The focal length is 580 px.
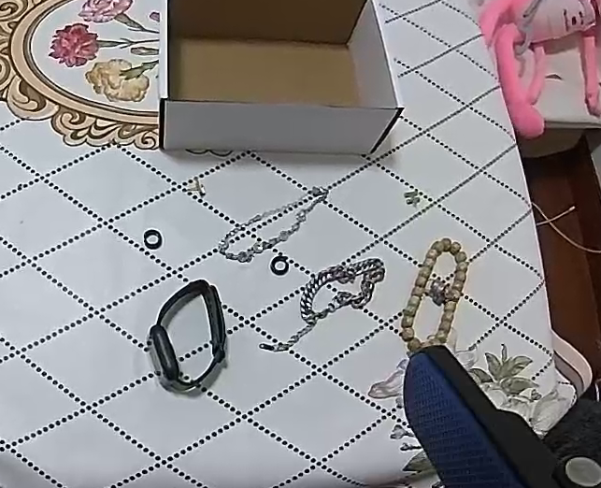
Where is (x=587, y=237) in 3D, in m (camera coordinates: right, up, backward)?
(0.575, -0.003, -1.041)

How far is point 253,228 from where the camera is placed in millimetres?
430

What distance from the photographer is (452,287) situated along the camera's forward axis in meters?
0.451

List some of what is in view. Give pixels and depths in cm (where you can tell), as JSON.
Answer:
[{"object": "chain bracelet", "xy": [338, 288]}, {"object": "bead bracelet", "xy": [436, 295]}, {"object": "table", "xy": [11, 314], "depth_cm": 36.4}, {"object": "cardboard box", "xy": [278, 71], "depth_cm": 48.2}, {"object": "chain necklace", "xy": [273, 222]}, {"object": "watch band", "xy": [189, 347]}]

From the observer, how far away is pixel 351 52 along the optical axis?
0.499 m

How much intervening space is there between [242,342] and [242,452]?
7.7cm

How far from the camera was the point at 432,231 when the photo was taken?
46.8 cm

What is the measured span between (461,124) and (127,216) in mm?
310

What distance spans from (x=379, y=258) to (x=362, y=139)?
93 mm

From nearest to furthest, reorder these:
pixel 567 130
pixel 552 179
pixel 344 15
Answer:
pixel 344 15, pixel 567 130, pixel 552 179

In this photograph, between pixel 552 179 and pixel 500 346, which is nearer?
pixel 500 346

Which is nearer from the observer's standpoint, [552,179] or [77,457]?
[77,457]

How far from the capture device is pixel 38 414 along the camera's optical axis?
0.348 meters

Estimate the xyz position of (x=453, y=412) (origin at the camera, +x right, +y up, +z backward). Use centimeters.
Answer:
(2.9, -3.1, -10.0)

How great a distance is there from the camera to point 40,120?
41.6cm

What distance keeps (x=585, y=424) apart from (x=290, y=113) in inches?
14.83

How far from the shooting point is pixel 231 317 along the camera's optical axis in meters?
0.405

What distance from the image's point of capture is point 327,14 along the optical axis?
471 mm
